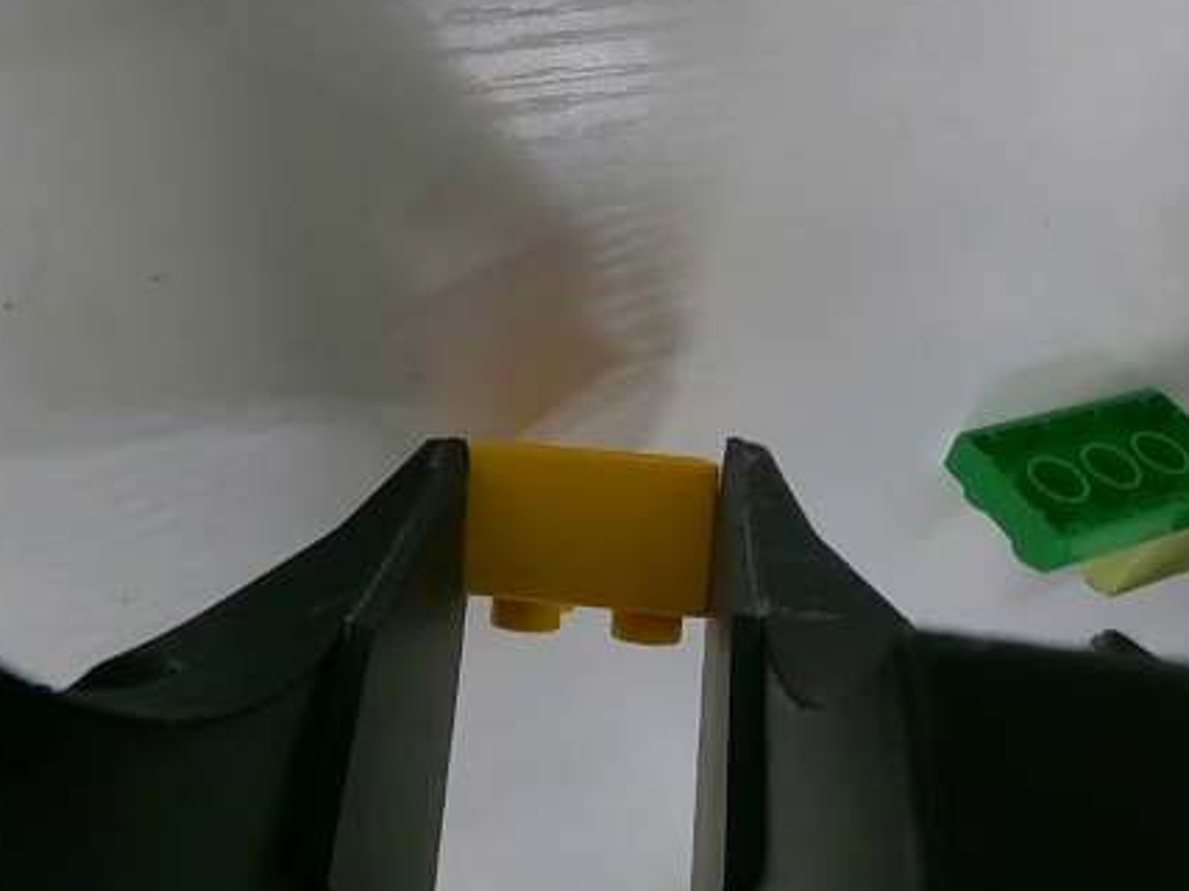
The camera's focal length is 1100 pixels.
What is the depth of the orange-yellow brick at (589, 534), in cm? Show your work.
Physical size ≈ 1.9 cm
Opposite edges: (584, 604), (597, 452)
Apparent size = √((597 - 584)² + (604 - 452)²) = 153 px
Distance = focal length · physical size / apparent size = 1100 · 1.9 / 153 = 13.7 cm
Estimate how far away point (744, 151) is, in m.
0.154
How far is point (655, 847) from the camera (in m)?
0.301
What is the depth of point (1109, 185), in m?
0.196
